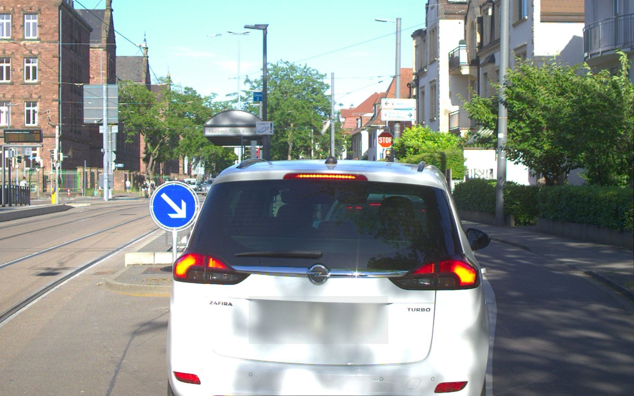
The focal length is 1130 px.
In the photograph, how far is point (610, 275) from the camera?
1781cm

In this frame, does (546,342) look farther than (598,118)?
No

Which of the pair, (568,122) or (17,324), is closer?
(17,324)

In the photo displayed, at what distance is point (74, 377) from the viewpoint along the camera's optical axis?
871 cm

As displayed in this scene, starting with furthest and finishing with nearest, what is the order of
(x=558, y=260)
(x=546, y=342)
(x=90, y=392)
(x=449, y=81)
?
1. (x=449, y=81)
2. (x=558, y=260)
3. (x=546, y=342)
4. (x=90, y=392)

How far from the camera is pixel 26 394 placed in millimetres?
8055

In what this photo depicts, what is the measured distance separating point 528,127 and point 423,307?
1169 inches

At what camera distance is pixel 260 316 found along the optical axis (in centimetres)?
590

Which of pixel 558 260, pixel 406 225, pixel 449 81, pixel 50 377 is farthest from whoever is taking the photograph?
pixel 449 81

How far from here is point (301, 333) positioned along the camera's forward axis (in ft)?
19.5

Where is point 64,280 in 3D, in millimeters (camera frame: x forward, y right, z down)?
(16737, -3710, 1281)

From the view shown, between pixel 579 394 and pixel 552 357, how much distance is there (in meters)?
1.83

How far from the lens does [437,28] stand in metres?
71.1

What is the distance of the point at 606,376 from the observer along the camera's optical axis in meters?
9.28

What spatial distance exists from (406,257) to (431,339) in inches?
17.4

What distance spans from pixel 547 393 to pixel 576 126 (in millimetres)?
22538

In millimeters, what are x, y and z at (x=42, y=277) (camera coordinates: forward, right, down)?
(17282, -4161, 1271)

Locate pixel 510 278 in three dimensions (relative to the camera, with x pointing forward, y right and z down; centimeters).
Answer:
(1802, 312, 133)

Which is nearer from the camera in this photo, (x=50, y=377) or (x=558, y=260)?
(x=50, y=377)

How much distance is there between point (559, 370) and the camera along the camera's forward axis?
31.3ft

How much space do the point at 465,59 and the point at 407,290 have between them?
198 ft

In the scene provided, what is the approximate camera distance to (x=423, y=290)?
576 centimetres

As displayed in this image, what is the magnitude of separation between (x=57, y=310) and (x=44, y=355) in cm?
326
